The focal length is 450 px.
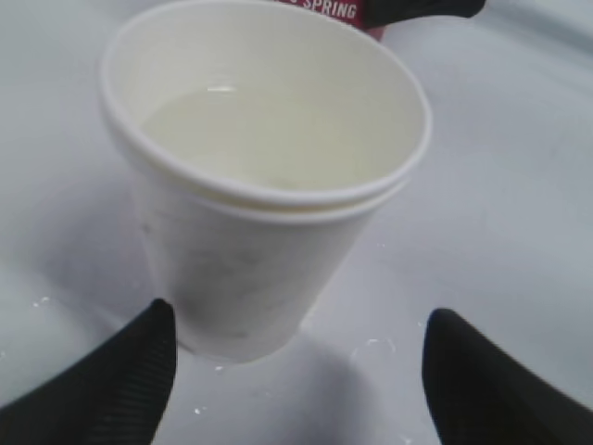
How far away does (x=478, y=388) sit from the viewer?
0.294ft

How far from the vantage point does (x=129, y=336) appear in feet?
0.32

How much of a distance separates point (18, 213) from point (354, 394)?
0.12 m

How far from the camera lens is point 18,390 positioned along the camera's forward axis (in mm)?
118

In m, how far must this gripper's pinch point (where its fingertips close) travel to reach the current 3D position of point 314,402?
0.03

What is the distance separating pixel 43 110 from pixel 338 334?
5.61 inches

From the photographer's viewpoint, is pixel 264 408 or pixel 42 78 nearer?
pixel 264 408

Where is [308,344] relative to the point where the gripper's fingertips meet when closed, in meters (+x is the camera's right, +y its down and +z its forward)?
(0.000, 0.010, 0.023)

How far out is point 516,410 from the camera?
0.249ft

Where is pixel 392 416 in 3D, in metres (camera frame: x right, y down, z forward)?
(0.028, 0.062, 0.136)

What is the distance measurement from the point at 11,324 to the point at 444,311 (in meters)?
0.12

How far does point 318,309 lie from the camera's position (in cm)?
15.3

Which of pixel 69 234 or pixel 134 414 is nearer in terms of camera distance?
pixel 134 414

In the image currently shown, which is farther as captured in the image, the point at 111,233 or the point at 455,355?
the point at 111,233

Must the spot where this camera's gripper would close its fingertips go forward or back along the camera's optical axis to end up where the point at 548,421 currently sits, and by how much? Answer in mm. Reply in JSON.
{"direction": "back", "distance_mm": 48}

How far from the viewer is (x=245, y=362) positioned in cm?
13.7

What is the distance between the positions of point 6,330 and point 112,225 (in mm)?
44

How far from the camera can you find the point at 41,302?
0.438ft

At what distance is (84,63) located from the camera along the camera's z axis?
0.677 feet

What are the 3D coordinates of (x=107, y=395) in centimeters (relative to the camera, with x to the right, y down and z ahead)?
(-3.3, 3.2, 8.0)

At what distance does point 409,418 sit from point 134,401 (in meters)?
0.08

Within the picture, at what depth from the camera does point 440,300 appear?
0.17m

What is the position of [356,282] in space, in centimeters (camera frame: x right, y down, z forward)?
(2.1, 2.6, 16.5)

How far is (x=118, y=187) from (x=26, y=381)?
2.80 inches

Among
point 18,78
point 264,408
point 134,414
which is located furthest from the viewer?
point 18,78

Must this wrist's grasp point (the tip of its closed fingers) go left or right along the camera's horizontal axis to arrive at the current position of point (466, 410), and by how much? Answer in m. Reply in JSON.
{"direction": "right", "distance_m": 0.032}

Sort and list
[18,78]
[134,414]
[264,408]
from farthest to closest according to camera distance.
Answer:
[18,78]
[264,408]
[134,414]
